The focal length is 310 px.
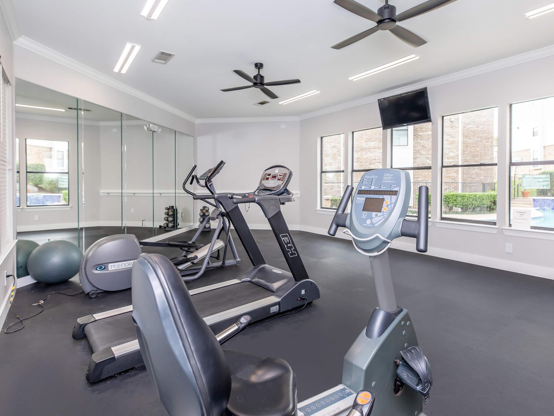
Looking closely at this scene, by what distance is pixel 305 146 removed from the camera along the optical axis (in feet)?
25.3

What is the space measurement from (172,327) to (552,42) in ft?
17.5

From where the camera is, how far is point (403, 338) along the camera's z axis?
146cm

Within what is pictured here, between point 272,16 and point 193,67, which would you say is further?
point 193,67

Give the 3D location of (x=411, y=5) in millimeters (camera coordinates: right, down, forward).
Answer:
(1312, -1974, 3078)

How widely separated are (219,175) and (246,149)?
101 centimetres

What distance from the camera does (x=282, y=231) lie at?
298 centimetres

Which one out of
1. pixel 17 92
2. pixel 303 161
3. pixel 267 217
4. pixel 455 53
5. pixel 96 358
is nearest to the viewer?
pixel 96 358

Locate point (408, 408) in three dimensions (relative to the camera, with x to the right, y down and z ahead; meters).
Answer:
(0.61, 0.94, 1.47)

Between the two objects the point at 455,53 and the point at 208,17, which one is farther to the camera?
the point at 455,53

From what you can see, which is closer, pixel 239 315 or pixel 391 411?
pixel 391 411

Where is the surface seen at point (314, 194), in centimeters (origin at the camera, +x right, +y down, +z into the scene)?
(90, -32, 755)

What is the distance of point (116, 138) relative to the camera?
518 cm

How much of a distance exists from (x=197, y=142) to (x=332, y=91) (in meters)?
3.87

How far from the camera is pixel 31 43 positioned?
11.9 ft

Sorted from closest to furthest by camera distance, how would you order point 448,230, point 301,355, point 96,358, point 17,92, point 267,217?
point 96,358 < point 301,355 < point 267,217 < point 17,92 < point 448,230

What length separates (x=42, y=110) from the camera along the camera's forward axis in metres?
3.94

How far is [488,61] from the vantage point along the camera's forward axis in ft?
14.7

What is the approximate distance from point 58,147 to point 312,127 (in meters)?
5.25

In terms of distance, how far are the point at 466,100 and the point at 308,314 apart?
4216mm

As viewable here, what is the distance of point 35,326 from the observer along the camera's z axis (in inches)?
98.8

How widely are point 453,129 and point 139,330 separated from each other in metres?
5.62

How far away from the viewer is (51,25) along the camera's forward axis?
329cm
